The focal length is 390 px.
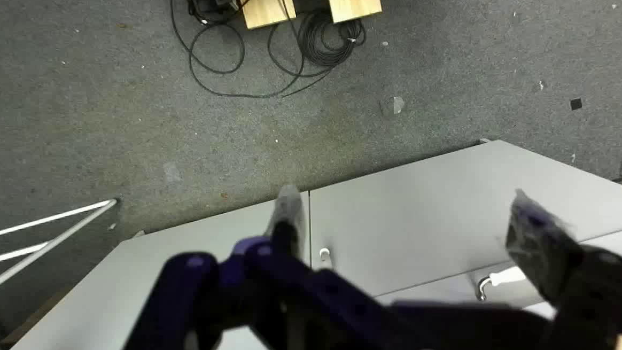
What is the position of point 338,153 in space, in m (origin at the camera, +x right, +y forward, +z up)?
(0.090, 1.267, 0.071)

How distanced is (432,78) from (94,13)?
1.03m

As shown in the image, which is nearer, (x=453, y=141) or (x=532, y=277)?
(x=532, y=277)

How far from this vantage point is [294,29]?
1187mm

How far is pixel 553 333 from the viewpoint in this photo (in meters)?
0.07

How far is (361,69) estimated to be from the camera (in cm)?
120.5

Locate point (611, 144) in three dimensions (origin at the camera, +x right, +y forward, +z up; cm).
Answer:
(97.5, 124.6, 10.1)

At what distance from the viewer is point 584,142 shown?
4.083 ft

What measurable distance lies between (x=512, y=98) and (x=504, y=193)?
23.01 inches

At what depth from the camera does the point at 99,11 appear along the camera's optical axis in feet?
3.91

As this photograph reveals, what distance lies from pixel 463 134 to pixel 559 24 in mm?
421

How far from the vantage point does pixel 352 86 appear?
1218mm

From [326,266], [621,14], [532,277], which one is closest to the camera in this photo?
[532,277]

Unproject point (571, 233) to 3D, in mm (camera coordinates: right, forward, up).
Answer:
(383, 563, -86)

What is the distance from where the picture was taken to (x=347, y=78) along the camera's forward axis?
47.79 inches

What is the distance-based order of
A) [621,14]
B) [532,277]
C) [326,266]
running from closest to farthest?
[532,277] → [326,266] → [621,14]

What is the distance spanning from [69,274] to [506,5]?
1.67m

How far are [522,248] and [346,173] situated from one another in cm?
113.4

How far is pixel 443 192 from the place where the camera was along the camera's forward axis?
0.86 m

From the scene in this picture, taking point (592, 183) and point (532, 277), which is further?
point (592, 183)

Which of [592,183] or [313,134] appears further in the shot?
[313,134]

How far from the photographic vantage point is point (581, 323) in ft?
0.26

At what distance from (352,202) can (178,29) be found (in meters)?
0.75
